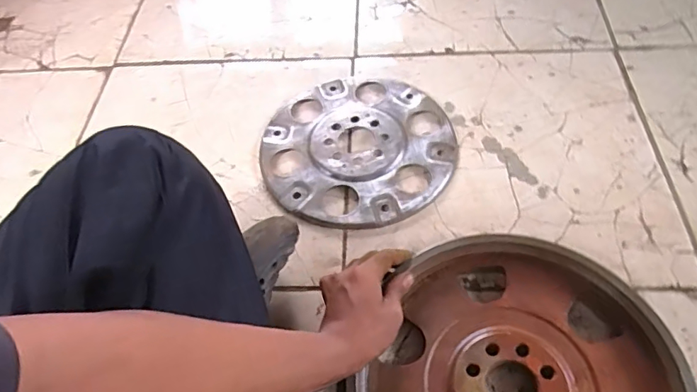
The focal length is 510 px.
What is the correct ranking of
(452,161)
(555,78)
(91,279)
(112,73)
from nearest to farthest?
(91,279) → (452,161) → (555,78) → (112,73)

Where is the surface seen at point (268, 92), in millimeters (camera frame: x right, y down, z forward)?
(-126, -162, 799)

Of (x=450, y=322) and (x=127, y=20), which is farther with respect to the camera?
(x=127, y=20)

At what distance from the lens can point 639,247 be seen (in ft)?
1.94

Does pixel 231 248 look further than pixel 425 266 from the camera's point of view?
No

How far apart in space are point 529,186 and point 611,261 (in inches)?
5.22

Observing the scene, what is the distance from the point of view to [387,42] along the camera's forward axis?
33.04 inches

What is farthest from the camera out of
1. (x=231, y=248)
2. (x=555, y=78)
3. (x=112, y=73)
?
(x=112, y=73)

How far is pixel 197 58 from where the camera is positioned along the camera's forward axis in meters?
0.88

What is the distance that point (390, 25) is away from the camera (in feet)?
2.82

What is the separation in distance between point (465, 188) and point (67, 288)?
0.47 metres

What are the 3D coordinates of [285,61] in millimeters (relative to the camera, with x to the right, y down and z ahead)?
(-104, -221, 841)

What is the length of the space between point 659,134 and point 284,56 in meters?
0.57

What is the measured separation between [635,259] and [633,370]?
0.470 feet

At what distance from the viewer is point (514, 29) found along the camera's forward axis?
2.727 ft

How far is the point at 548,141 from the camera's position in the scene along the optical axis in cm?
69.3

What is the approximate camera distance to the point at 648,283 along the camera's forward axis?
1.851 feet

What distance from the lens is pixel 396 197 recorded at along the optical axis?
2.146 ft

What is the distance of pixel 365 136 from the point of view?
71.9cm

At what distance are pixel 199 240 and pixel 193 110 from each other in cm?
42.5

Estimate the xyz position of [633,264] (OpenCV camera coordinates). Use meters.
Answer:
(0.323, 0.078, 0.579)

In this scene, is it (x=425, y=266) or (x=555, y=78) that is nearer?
(x=425, y=266)

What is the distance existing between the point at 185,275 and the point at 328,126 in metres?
0.37
